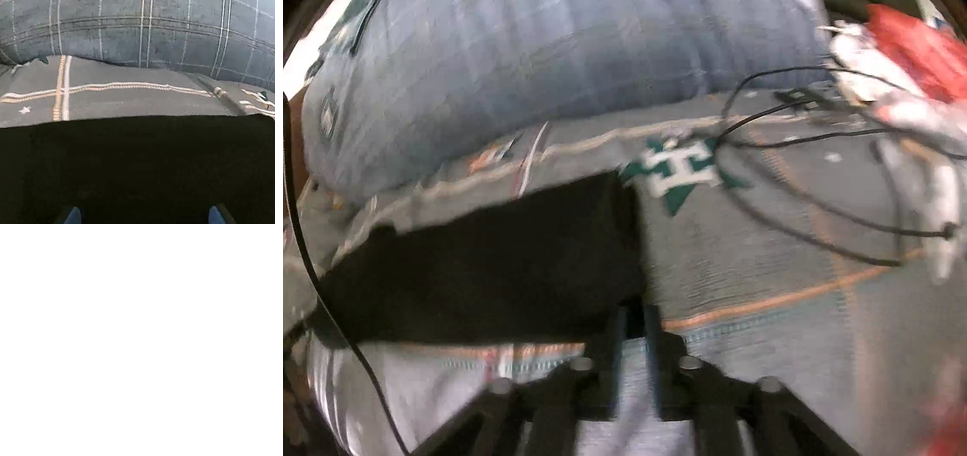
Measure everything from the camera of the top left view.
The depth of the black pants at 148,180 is 0.134 meters.
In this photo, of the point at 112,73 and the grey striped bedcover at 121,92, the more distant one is the point at 112,73.
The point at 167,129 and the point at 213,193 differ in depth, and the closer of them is the point at 213,193.
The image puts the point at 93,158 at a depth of 0.140 meters.
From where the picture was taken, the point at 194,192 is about 0.132 meters away.
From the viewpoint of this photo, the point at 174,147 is 0.154 meters away.
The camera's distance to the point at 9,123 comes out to 0.212 meters.
